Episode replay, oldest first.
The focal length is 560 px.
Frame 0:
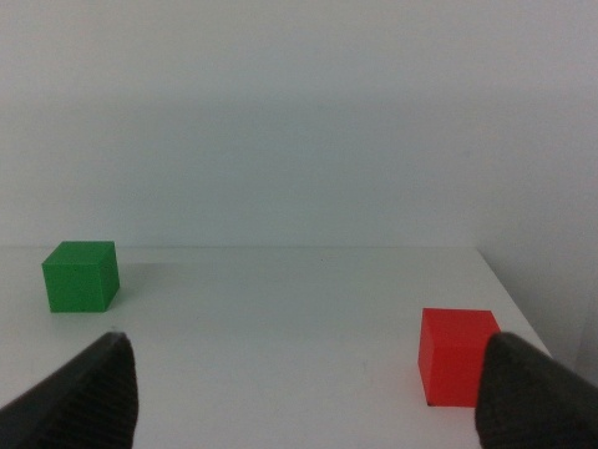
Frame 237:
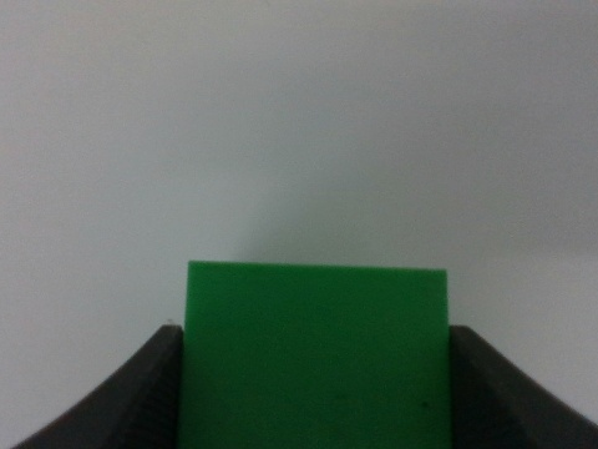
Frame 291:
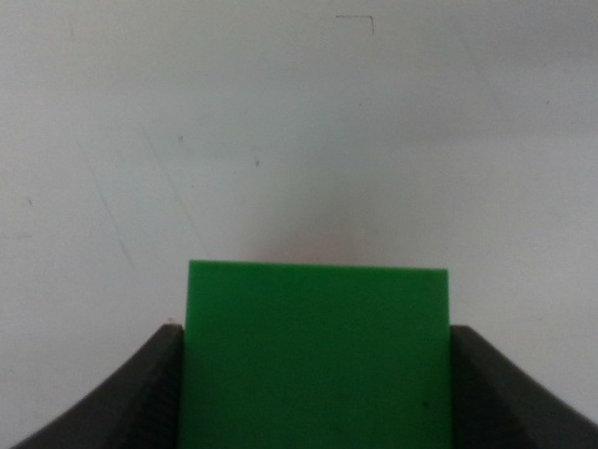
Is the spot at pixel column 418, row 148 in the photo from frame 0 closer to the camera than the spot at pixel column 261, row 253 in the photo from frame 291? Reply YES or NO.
NO
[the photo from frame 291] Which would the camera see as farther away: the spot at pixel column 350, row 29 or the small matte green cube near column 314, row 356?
The spot at pixel column 350, row 29
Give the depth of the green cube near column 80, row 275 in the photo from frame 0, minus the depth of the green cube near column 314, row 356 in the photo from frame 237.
15.5 inches
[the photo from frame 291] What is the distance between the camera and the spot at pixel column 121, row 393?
3.4 inches
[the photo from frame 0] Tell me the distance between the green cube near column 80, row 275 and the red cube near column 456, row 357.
13.0 inches
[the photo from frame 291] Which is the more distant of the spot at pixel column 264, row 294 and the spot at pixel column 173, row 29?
The spot at pixel column 173, row 29
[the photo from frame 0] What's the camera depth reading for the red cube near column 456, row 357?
15.3 inches
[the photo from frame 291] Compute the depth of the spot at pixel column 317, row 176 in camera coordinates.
8.3 inches
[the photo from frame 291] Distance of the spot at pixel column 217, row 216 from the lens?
8.1 inches
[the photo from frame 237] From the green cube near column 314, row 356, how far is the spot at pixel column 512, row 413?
1.5 inches
